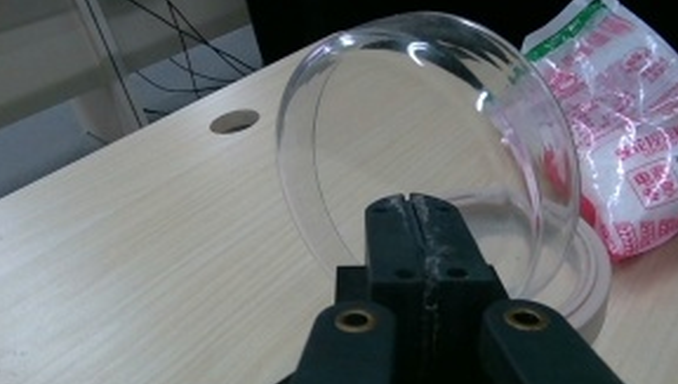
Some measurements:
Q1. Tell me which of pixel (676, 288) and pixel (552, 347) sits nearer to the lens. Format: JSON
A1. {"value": "pixel (552, 347)"}

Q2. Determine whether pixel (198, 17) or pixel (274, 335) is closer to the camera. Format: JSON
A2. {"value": "pixel (274, 335)"}

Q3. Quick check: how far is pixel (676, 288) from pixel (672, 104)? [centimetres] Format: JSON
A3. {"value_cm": 10.9}

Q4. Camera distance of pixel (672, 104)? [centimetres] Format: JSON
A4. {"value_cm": 29.0}

